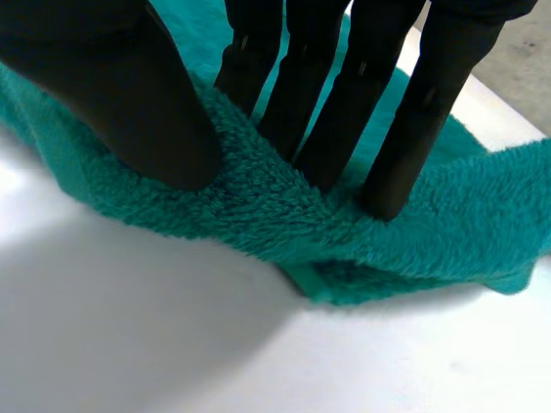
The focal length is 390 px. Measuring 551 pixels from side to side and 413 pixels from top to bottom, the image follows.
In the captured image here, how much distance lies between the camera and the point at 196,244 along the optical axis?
0.418 ft

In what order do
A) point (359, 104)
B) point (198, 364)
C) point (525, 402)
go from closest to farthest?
point (198, 364) < point (359, 104) < point (525, 402)

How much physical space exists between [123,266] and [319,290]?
0.067 meters

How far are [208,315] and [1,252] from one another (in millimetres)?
58

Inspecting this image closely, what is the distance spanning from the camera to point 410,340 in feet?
0.489

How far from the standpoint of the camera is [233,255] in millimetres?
132

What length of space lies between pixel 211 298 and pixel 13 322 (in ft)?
0.170

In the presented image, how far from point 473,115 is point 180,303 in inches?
16.73

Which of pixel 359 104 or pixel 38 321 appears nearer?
pixel 38 321

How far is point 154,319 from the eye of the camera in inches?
4.12

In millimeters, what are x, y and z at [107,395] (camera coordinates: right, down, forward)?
(-40, 45, 88)

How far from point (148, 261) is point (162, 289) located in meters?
0.010

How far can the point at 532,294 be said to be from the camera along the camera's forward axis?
0.224m

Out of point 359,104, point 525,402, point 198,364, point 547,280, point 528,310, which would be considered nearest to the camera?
point 198,364

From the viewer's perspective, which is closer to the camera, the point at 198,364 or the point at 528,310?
the point at 198,364

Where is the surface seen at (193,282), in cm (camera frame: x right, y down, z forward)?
(-2.5, 2.4, 11.8)

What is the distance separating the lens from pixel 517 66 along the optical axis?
0.599 metres

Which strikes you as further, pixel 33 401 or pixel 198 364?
pixel 198 364

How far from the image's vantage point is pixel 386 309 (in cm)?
15.4

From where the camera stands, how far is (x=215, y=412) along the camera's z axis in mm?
97

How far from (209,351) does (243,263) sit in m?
0.034

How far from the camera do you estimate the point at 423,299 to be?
17.0 centimetres

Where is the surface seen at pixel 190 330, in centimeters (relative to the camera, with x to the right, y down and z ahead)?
(-2.4, 3.5, 10.8)
